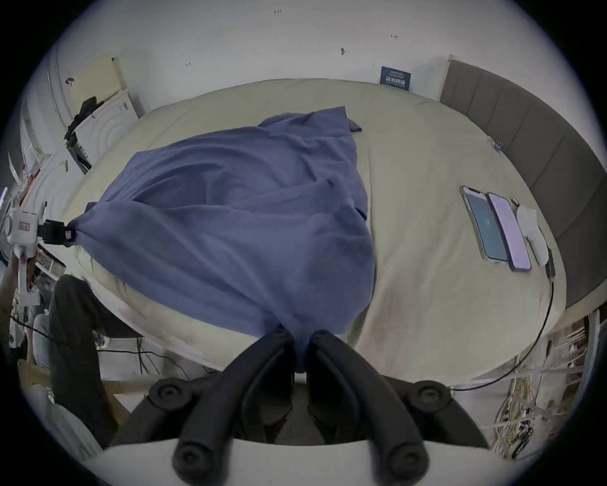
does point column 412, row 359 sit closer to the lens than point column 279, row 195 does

yes

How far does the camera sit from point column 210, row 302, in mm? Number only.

169

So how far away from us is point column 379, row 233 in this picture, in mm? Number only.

188

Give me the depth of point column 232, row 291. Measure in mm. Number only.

170

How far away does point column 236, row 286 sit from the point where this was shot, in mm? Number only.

169

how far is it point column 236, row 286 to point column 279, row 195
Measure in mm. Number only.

115

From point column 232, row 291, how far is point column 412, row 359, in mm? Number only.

189

